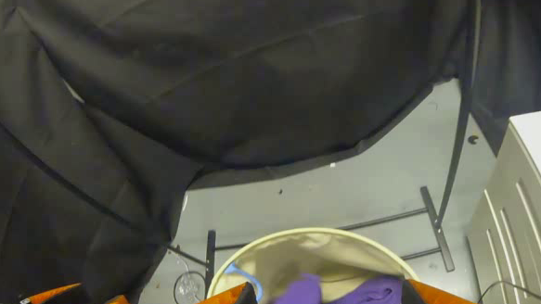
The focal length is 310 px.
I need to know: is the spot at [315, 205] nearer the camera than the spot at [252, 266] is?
nope
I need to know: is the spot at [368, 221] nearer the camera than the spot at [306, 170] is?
yep
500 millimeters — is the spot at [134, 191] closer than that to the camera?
nope
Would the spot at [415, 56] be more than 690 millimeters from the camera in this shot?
yep
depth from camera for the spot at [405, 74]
982 millimeters
